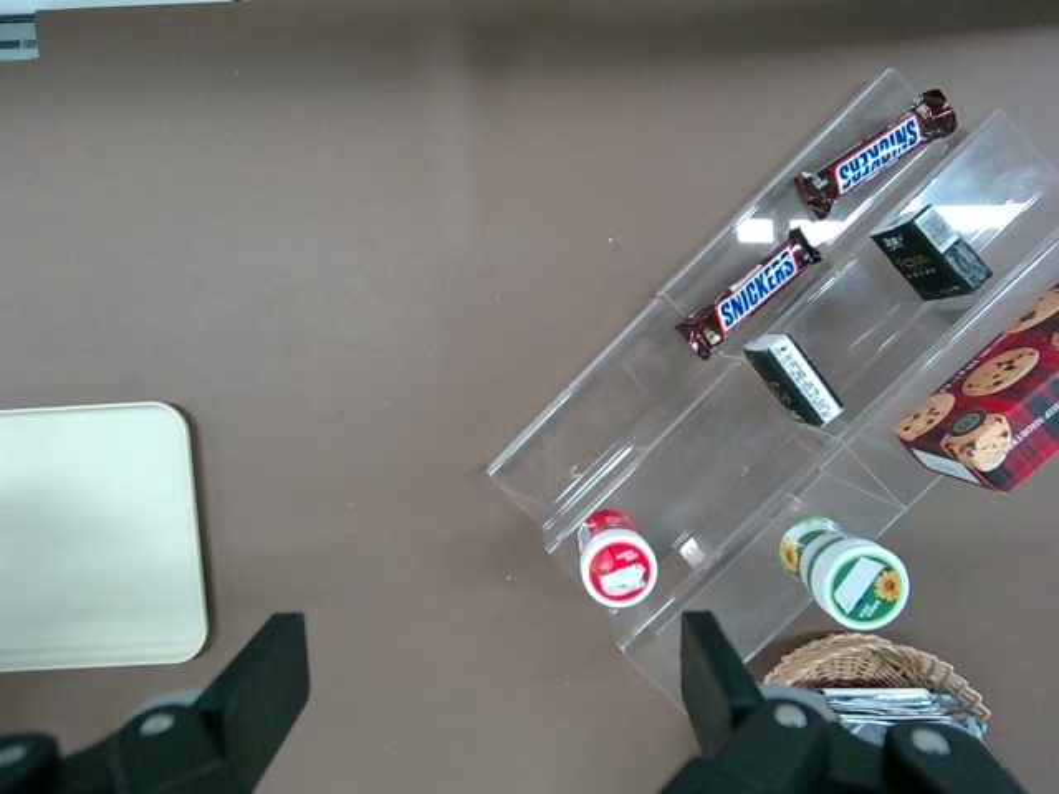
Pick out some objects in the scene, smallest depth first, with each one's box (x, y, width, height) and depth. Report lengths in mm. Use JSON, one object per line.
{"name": "white green-labeled bottle", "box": [779, 516, 131, 114], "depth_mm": 380}
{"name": "white red-labeled bottle", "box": [577, 508, 80, 101], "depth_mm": 415}
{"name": "chocolate candy bar", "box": [745, 334, 99, 93], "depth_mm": 458}
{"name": "small black box", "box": [872, 205, 121, 96], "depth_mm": 476}
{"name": "chocolate candy bar", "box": [677, 228, 144, 133], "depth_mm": 537}
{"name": "clear acrylic display stand", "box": [488, 71, 571, 632], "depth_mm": 621}

